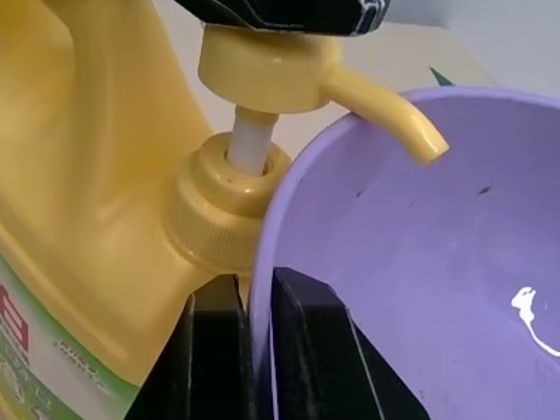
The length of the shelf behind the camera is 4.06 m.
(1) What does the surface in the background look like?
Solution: It is a plain, pale surface that looks off-white to light grey.
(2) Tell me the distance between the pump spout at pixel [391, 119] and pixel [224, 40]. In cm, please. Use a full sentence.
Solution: The distance from the pump spout at pixel [391, 119] to pixel [224, 40] is 3.2cm.
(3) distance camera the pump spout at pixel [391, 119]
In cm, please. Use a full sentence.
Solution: By my estimate, the pump spout at pixel [391, 119] is 9.2cm from the camera.
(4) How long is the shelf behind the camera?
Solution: 4.06 m
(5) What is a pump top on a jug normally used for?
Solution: It is pressed down to dispense liquid from the jug.
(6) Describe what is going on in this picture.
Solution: Black gripper fingers straddle the rim of a rounded container. A large jug stands beside it, with its nozzle reaching over the rim. Another black object is at the top edge of the view, just above the pump head.
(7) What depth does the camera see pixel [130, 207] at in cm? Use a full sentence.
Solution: Pixel [130, 207] has a depth from the camera of 13.9cm.
